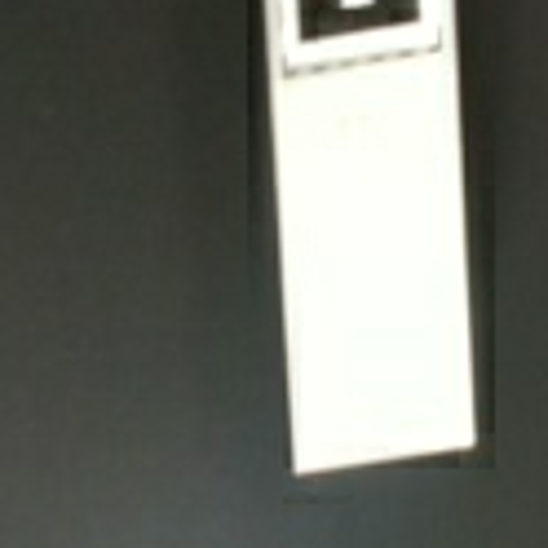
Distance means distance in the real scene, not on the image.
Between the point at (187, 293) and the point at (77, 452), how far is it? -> 1.2 inches
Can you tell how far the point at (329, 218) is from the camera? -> 4.5 inches
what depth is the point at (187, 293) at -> 6.0 inches
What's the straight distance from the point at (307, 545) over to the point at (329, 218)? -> 2.0 inches
